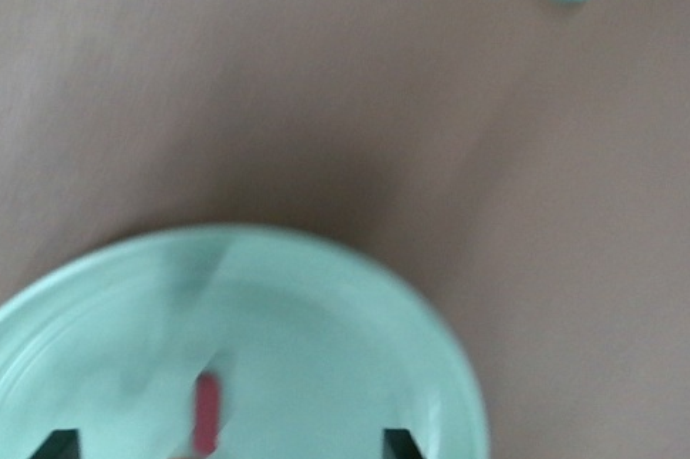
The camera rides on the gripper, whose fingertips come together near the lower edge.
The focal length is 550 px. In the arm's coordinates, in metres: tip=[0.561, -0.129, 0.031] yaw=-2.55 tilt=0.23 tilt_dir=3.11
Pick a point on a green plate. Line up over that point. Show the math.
Green plate: pixel (327, 354)
Going straight down, the gripper lands at: (222, 398)
Gap right in the image ≈ 0.039 m
Gap up in the image ≈ 0.011 m
Image right, in the arm's axes = (cos(yaw), sin(yaw)) = (cos(-2.55), sin(-2.55)) = (-0.830, -0.558)
Image up, in the arm's axes = (-sin(yaw), cos(yaw)) = (0.558, -0.830)
Move = gap right × image right + gap up × image up = 0.039 × (-0.830, -0.558) + 0.011 × (0.558, -0.830) = (-0.026, -0.031) m
Target = tip + move = (0.561, -0.129) + (-0.026, -0.031) = (0.535, -0.160) m
Distance to move = √((-0.026)² + (-0.031)²) = 0.040 m
Lined up to begin with (within 0.02 m)? 0.040 ≥ 0.02, so no
